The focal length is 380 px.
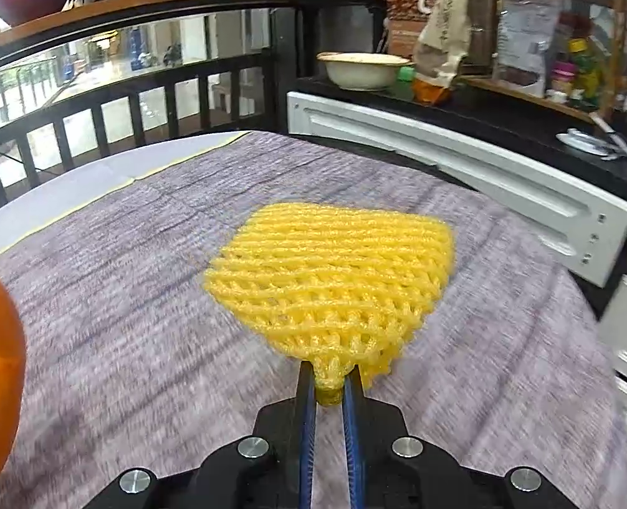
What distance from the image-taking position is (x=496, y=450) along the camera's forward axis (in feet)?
0.566

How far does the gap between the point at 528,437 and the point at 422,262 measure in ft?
0.435

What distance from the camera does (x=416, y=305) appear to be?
0.132 metres

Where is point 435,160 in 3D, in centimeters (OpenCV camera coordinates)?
(22.0, -17.3, 65.7)

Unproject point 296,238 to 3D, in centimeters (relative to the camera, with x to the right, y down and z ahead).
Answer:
(-0.7, -0.6, 15.4)

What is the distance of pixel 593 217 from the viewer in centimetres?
45.9

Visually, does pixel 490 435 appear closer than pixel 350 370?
No

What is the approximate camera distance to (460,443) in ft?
0.588

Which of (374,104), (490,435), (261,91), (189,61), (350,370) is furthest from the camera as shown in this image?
(261,91)

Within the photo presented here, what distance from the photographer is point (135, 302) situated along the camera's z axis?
28.3 cm

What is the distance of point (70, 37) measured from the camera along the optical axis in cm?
60.6

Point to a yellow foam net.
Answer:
[335, 282]

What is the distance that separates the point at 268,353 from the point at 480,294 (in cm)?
16.7

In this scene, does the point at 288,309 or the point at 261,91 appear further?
the point at 261,91

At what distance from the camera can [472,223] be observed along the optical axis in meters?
0.357

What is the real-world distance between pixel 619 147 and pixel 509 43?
1.065 feet

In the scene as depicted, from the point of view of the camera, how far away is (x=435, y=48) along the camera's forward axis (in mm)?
628

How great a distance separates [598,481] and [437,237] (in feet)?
0.561
